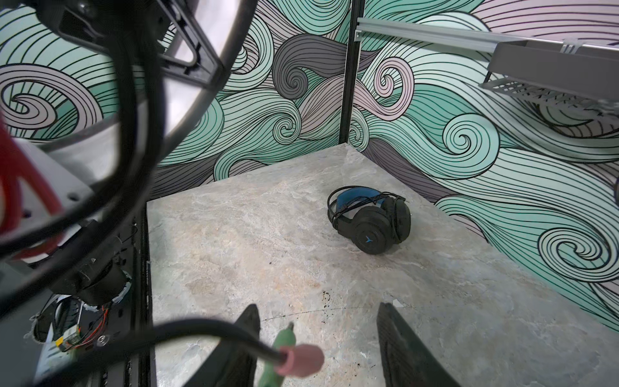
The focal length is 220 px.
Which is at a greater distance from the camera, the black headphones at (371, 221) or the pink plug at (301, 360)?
black headphones
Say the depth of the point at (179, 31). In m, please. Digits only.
0.120
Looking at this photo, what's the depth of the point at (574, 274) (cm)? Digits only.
44.7
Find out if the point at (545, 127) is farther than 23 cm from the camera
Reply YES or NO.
YES
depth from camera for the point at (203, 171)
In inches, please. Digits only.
28.1
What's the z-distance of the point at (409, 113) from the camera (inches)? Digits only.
26.3
